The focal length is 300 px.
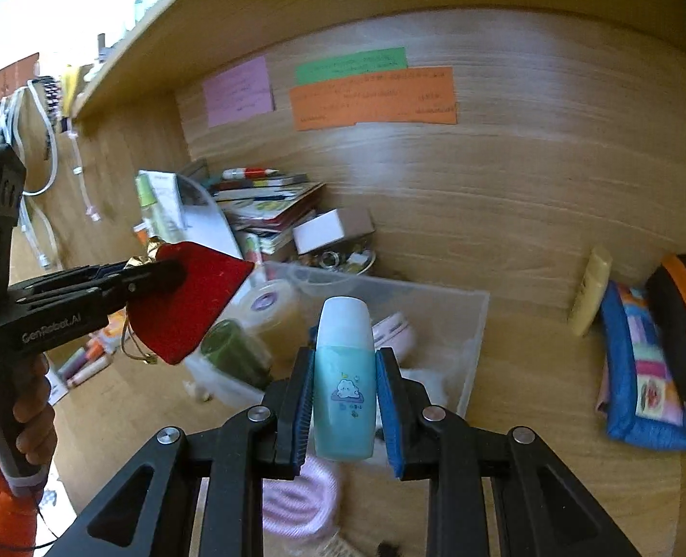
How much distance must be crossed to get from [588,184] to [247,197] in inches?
15.83

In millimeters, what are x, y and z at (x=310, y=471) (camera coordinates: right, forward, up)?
(-24, 182, -139)

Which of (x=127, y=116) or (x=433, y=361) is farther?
(x=127, y=116)

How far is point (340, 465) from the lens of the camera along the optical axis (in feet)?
0.68

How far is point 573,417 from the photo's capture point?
0.19 metres

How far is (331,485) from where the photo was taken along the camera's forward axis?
0.17 metres

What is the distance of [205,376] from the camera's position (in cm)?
23.8

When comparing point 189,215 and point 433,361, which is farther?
point 189,215

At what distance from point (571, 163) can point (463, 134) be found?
0.12 metres

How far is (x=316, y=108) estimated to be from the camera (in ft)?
1.08

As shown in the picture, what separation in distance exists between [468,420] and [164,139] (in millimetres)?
604

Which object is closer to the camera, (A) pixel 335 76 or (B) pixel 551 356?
(B) pixel 551 356

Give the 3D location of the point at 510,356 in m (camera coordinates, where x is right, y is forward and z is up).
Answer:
(0.174, 0.267, -0.080)

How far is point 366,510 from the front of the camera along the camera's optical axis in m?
0.17

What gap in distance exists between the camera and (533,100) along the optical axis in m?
0.21

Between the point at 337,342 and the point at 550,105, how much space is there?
11.64 inches

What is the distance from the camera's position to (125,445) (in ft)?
0.72

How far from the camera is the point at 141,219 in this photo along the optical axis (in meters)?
0.42

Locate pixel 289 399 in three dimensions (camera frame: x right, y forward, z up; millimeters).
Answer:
(-15, 80, -35)

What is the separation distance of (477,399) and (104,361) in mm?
480

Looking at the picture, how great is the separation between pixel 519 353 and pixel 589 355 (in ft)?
0.29

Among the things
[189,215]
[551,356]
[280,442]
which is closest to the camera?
[280,442]

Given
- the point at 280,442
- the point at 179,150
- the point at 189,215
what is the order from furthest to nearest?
1. the point at 179,150
2. the point at 189,215
3. the point at 280,442
